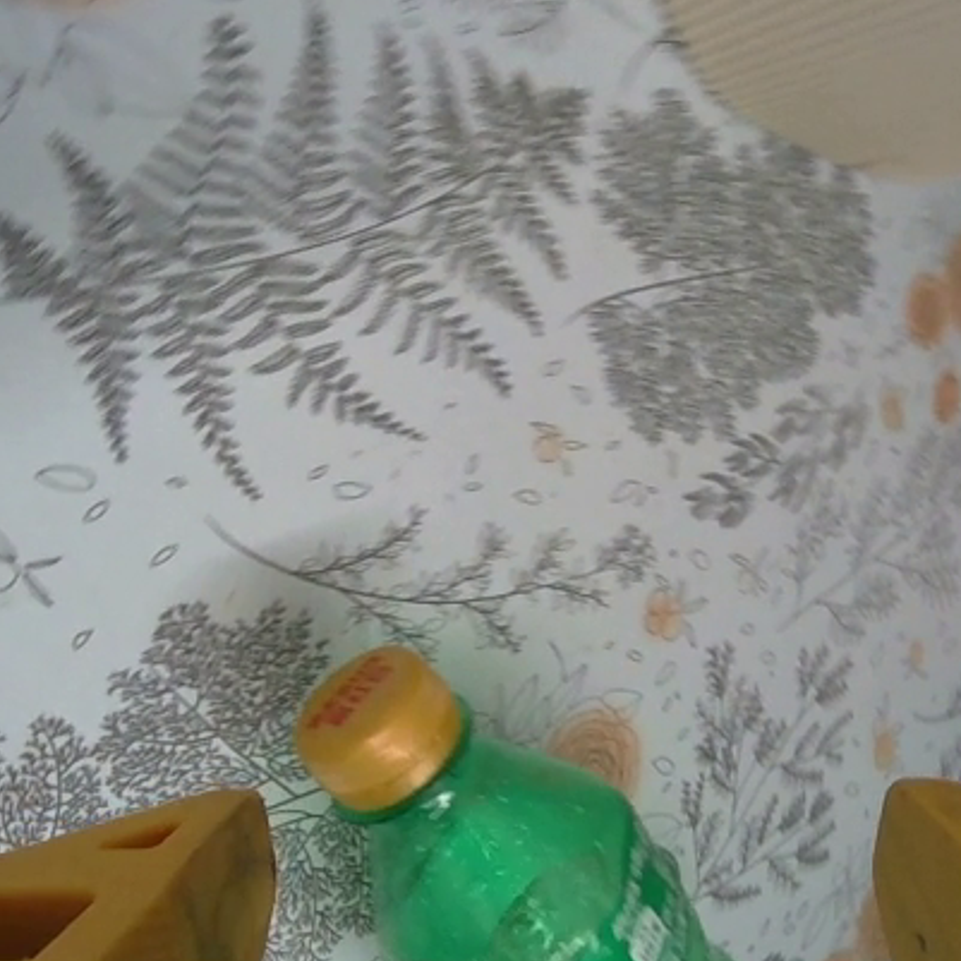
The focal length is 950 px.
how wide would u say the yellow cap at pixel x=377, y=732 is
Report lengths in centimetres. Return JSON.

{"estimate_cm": 2.9}

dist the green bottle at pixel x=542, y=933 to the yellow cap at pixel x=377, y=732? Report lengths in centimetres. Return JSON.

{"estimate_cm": 5.3}

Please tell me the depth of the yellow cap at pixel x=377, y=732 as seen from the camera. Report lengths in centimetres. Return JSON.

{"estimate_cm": 17.2}

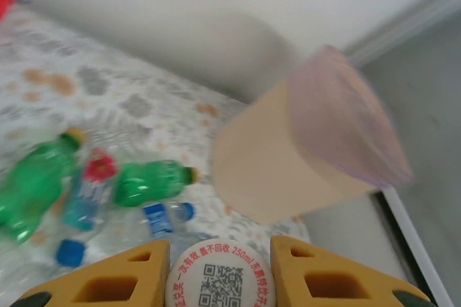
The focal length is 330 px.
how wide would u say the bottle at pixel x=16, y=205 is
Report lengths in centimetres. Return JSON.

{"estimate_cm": 5.7}

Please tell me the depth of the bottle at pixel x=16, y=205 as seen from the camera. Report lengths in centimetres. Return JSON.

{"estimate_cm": 33.5}

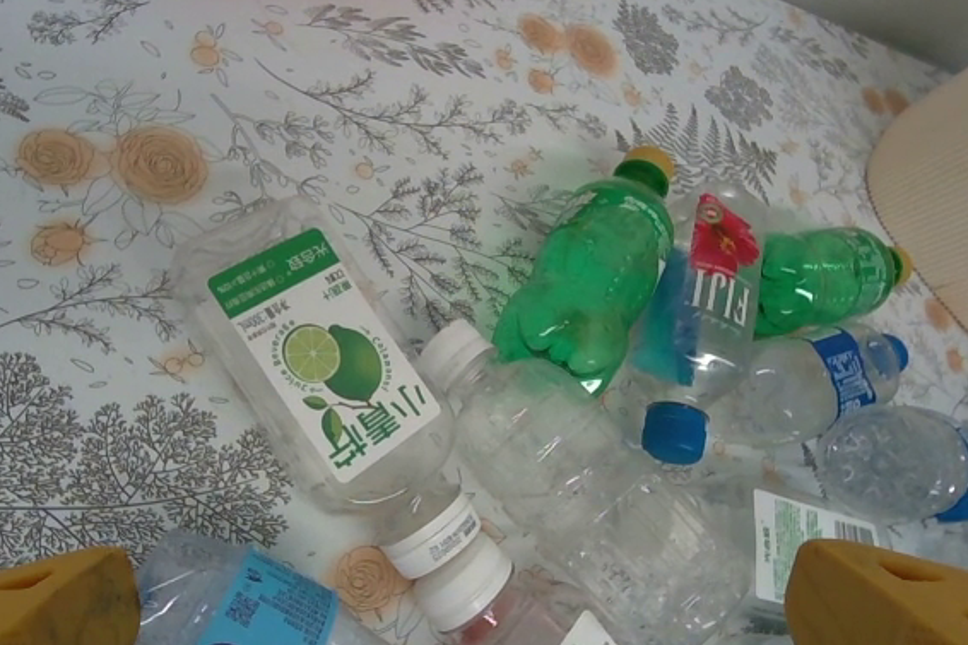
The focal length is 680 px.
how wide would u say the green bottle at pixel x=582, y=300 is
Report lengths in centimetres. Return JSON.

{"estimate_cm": 5.8}

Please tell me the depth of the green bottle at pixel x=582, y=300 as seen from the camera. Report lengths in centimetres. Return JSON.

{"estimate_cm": 30.9}

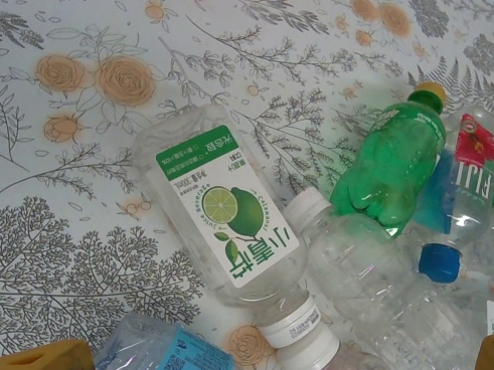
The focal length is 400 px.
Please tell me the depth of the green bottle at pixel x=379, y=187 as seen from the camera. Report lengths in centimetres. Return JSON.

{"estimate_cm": 28.3}

